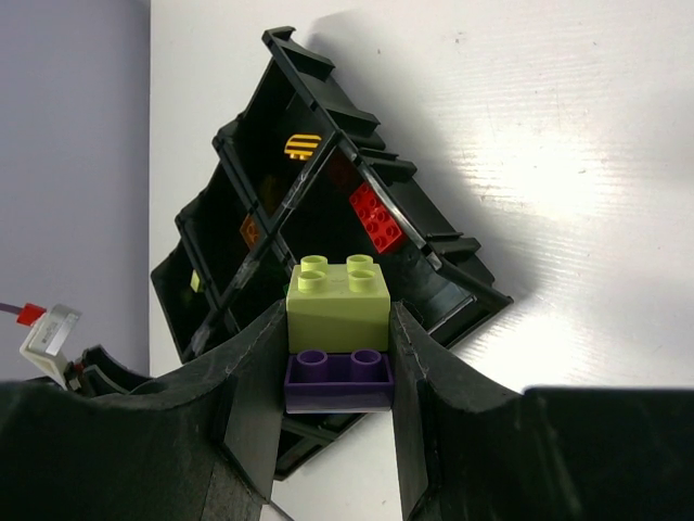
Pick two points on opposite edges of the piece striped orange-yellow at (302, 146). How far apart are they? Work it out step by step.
Physical size ≈ 2.6 cm
Opposite edges: (300, 160), (304, 133)
Size in pixels = √((304 − 300)² + (160 − 133)²) = 27 px
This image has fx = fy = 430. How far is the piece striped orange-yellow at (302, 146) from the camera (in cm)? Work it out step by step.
Distance from the camera = focal length × physical size ÷ size in pixels = 430 × 2.6 ÷ 27 = 41.4 cm
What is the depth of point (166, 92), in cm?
67.3
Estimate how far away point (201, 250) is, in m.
0.48
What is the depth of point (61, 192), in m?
0.68
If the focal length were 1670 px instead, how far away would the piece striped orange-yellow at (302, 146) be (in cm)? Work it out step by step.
Distance from the camera = focal length × physical size ÷ size in pixels = 1670 × 2.6 ÷ 27 = 160.8 cm
